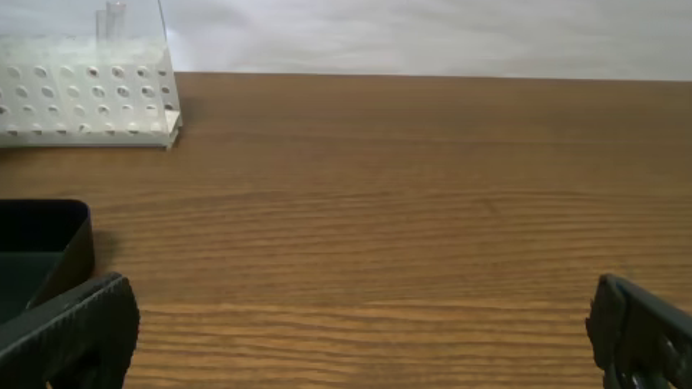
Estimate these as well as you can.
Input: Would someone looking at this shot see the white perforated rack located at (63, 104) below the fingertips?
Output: no
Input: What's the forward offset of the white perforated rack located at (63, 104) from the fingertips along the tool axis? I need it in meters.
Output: 0.330 m
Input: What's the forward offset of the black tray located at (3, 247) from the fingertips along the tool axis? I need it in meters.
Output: 0.183 m
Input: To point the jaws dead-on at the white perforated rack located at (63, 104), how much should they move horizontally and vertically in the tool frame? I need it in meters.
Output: 0.284 m left, 0.089 m down
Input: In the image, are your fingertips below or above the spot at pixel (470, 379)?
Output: above
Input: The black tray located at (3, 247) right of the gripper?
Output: no
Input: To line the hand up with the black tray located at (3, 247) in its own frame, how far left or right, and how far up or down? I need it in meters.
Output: 0.257 m left, 0.139 m down
